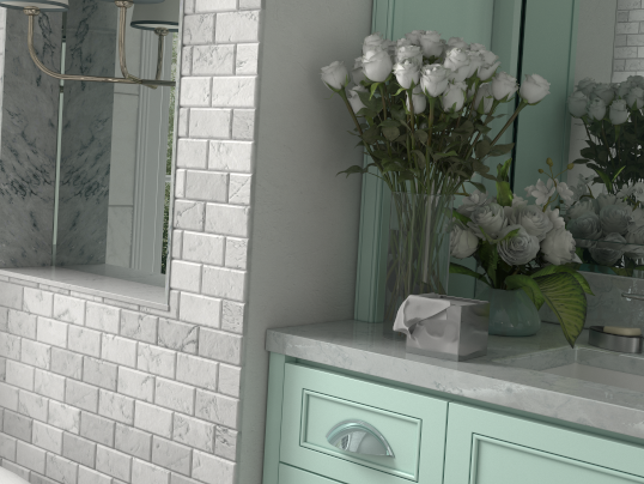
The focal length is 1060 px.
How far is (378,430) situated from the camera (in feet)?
6.81

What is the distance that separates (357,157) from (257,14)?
1.46 feet

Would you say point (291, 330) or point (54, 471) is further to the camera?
point (54, 471)

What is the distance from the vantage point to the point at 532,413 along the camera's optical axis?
6.24ft

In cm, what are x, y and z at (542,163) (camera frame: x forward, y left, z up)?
(263, -54, 19)

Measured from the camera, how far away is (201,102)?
2257mm

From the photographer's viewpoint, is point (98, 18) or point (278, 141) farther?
point (98, 18)

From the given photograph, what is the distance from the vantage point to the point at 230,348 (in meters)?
2.22

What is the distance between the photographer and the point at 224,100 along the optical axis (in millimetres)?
2213

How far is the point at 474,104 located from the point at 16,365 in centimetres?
137

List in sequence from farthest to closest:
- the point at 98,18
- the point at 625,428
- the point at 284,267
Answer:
the point at 98,18 → the point at 284,267 → the point at 625,428

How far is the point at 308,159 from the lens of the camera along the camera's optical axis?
230 centimetres

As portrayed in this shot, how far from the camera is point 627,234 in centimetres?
250

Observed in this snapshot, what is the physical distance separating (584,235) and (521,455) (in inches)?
33.0

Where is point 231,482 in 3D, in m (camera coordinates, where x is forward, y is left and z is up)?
(2.22, 0.19, -0.50)

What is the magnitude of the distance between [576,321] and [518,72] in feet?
2.38

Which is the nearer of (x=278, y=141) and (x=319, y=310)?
(x=278, y=141)

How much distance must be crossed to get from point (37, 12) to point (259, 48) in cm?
76

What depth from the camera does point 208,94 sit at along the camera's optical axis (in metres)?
2.24

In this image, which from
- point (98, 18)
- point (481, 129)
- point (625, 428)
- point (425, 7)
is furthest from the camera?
point (98, 18)

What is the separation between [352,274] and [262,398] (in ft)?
1.23

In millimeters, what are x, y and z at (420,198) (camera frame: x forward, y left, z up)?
(2180, -200, 90)

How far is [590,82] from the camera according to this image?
255cm
